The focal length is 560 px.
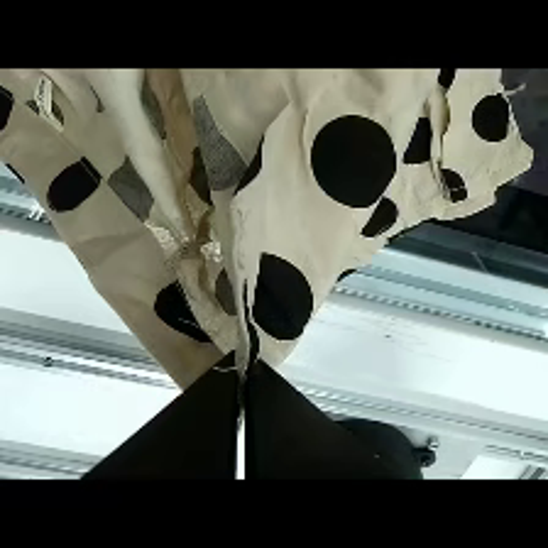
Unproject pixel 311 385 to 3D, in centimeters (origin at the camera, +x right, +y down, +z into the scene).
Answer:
(5.5, 6.0, 41.3)

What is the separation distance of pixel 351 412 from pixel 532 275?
15.9cm

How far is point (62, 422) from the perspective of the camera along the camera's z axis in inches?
17.31

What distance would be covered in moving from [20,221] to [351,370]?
0.244 meters

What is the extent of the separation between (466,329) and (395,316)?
5.1 centimetres

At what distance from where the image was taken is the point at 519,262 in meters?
0.351

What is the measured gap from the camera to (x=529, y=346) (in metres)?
0.391

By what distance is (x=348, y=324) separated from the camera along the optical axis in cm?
38.1

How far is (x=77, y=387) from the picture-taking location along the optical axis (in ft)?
1.374

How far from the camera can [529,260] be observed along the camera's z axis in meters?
0.351

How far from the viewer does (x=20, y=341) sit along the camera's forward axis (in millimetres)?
393

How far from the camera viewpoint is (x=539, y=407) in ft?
1.395

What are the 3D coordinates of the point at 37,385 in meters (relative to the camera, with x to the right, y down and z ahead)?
(-0.149, 0.060, 0.417)

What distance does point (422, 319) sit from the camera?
1.236 ft

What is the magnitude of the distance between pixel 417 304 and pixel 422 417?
0.108 meters

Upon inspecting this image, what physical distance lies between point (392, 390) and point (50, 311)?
0.251 metres

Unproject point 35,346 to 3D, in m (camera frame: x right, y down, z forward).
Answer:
(-0.143, 0.030, 0.396)

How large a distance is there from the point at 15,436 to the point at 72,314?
138 millimetres
